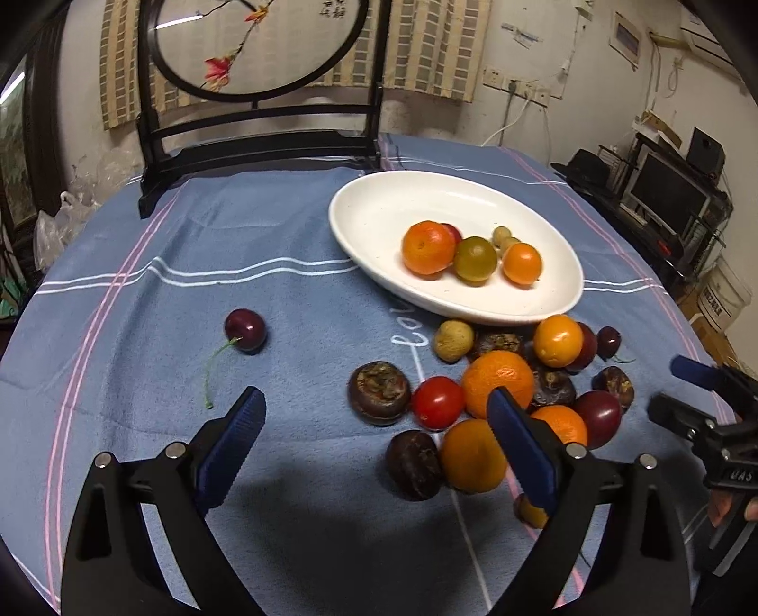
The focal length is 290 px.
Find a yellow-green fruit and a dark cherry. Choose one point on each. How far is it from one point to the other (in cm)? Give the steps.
Yellow-green fruit: pixel (454, 339), depth ≈ 17.8 cm
Dark cherry: pixel (243, 323), depth ≈ 17.0 cm
Offset in the image plane ≈ 13.3 cm
Depth offset = 17.8 - 17.0 = 0.8 cm
Distance = sqrt(offset in the image plane^2 + depth offset^2) = sqrt(13.3^2 + 0.8^2) = 13.3 cm
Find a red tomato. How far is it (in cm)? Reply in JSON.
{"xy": [438, 403], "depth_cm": 14.5}
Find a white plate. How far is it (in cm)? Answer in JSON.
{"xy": [372, 210], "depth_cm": 29.7}
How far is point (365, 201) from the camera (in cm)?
29.6
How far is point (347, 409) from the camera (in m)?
0.161
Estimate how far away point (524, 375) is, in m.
0.144
